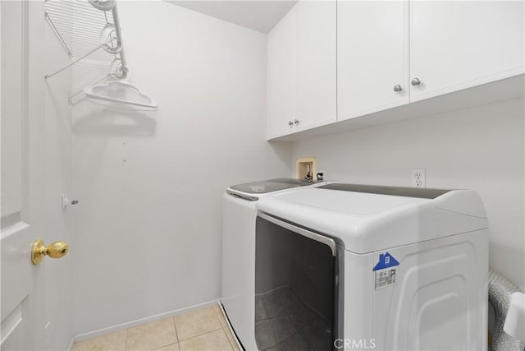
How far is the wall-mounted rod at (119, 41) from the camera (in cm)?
103.9
